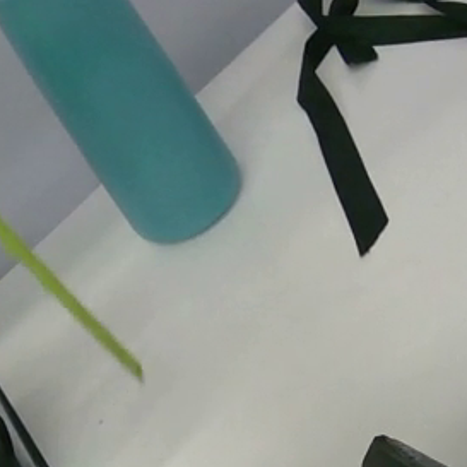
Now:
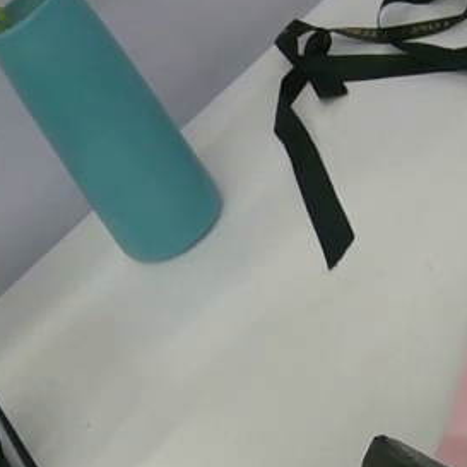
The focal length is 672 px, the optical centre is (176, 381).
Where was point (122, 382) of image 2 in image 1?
[137, 374]
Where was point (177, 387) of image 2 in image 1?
[196, 382]
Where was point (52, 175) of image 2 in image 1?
[57, 145]
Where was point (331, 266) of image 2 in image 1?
[362, 252]
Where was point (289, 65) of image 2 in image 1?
[313, 26]
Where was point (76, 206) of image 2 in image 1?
[83, 180]
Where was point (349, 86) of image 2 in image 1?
[380, 51]
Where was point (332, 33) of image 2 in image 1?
out of view
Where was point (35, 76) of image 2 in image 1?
[41, 43]
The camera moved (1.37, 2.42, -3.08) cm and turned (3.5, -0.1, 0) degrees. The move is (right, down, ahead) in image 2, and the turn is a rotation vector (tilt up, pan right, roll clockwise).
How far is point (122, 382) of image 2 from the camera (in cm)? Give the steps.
In image 1: (137, 374)
Lens distortion: small
With the camera's turn undone = (137, 374) rotated by (-3.5, 0.1, 0) degrees = (138, 415)
Disparity in y = 415 − 382 = 33 px
Pixels from centre = 415 − 381 = 34 px
Depth = (focal length × move down − pixels from centre × move ahead) ÷ disparity = (672 × 2.42 − 34 × (-3.08)) ÷ 33 = (1626.24 − (-104.72)) ÷ 33 = 1730.96 ÷ 33 = 52.5 cm
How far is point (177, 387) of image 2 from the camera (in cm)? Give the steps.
In image 1: (196, 382)
Lens distortion: small
With the camera's turn undone = (196, 382) rotated by (-3.5, 0.1, 0) degrees = (197, 423)
Disparity in y = 423 − 387 = 36 px
Pixels from centre = 423 − 381 = 42 px
Depth = (focal length × move down − pixels from centre × move ahead) ÷ disparity = (672 × 2.42 − 42 × (-3.08)) ÷ 36 = (1626.24 − (-129.36)) ÷ 36 = 1755.6 ÷ 36 = 48.8 cm
